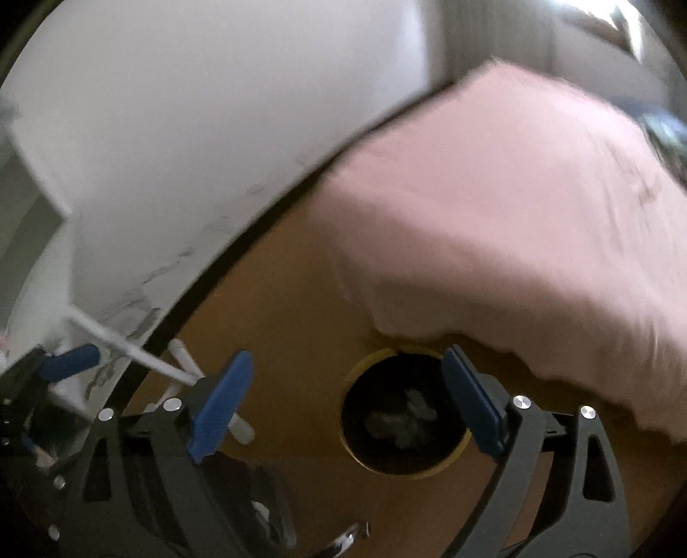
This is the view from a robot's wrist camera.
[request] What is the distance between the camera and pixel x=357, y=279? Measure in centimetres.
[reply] 51.6 cm
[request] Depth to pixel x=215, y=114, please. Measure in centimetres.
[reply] 70.2 cm
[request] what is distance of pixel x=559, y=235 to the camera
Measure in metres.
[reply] 0.357 m
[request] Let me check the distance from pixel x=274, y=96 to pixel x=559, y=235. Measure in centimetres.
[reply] 106.4 cm
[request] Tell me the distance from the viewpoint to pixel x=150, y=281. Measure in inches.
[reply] 30.2 in
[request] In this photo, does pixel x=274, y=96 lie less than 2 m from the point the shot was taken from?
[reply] yes
